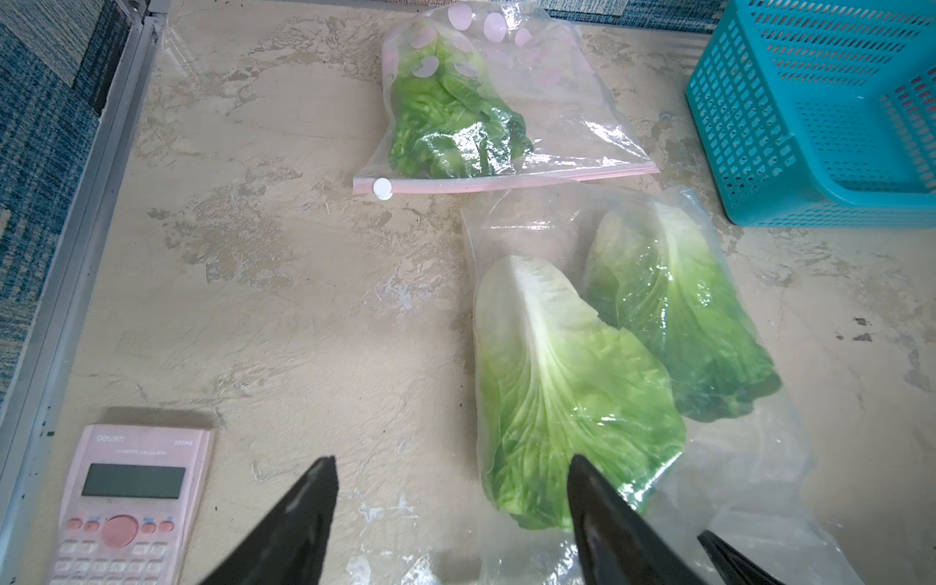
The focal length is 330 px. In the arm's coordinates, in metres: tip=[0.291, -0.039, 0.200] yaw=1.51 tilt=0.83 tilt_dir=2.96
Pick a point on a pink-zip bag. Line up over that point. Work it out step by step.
Pink-zip bag: at (502, 110)
Spot straight below the gripper: (423, 434)
Offset right in the image ≈ 0.054 m
Offset up in the image ≈ 0.235 m
Image right, in the arm's axes = (cos(yaw), sin(yaw)) = (cos(1.51), sin(1.51)) = (0.061, 0.998)
Image up, in the arm's axes = (-sin(yaw), cos(yaw)) = (-0.998, 0.061)
Move = offset right * image right + offset up * image up = 0.054 * (0.061, 0.998) + 0.235 * (-0.998, 0.061) = (-0.231, 0.068) m
New position = tip + move = (0.291, -0.039) + (-0.231, 0.068) = (0.060, 0.029) m
Distance to move = sqrt((-0.231)^2 + 0.068^2) = 0.241 m
Lined up already (within 0.02 m)? 0.241 >= 0.02, so no
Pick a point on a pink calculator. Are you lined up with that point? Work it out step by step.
Pink calculator: at (138, 470)
Spot straight below the gripper: (423, 434)
Offset right in the image ≈ -0.194 m
Offset up in the image ≈ -0.020 m
Image right, in the arm's axes = (cos(yaw), sin(yaw)) = (cos(1.51), sin(1.51)) = (0.061, 0.998)
Image up, in the arm's axes = (-sin(yaw), cos(yaw)) = (-0.998, 0.061)
Move = offset right * image right + offset up * image up = -0.194 * (0.061, 0.998) + (-0.020) * (-0.998, 0.061) = (0.008, -0.195) m
New position = tip + move = (0.291, -0.039) + (0.008, -0.195) = (0.299, -0.234) m
Distance to move = sqrt(0.008^2 + (-0.195)^2) = 0.195 m
Lined up (within 0.02 m)? 0.195 >= 0.02, so no
